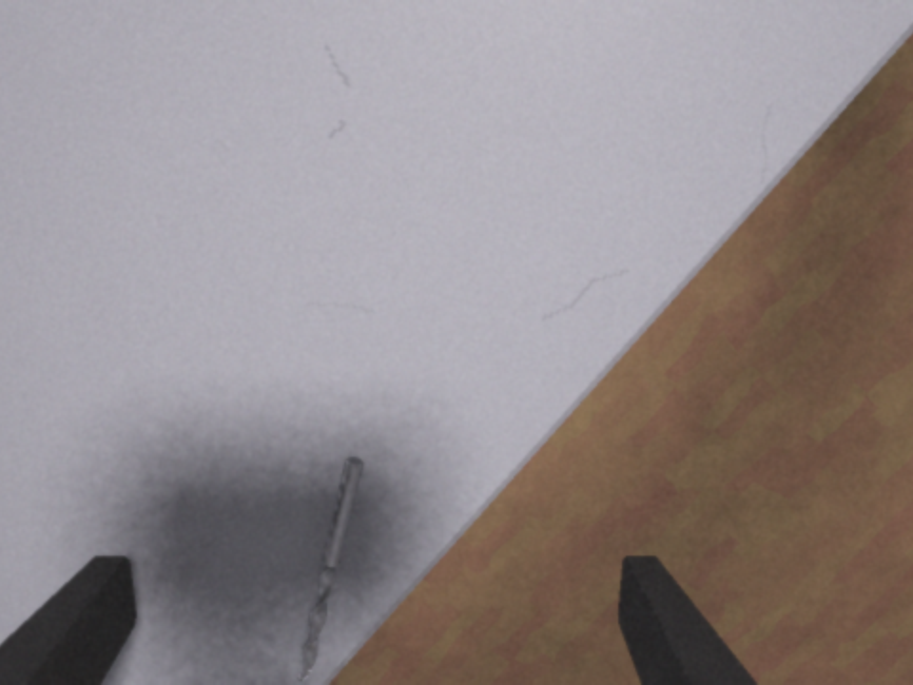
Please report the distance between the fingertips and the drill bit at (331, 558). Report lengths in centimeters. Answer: 1.2 centimeters
